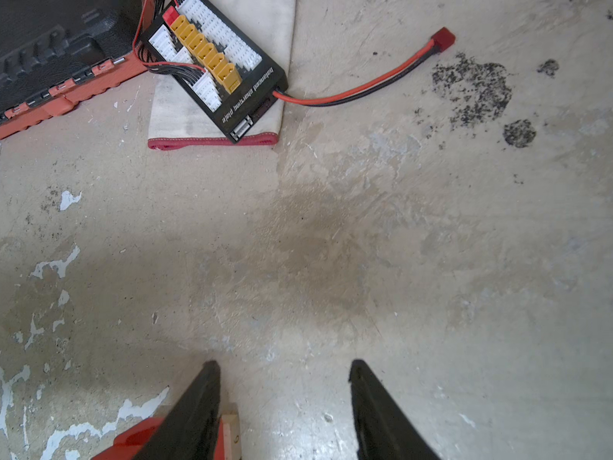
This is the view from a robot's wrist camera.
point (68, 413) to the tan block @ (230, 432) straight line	164 mm
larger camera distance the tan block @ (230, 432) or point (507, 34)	point (507, 34)
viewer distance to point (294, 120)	221 mm
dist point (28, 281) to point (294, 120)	313 mm
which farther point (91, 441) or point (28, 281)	point (28, 281)
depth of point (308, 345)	184 mm
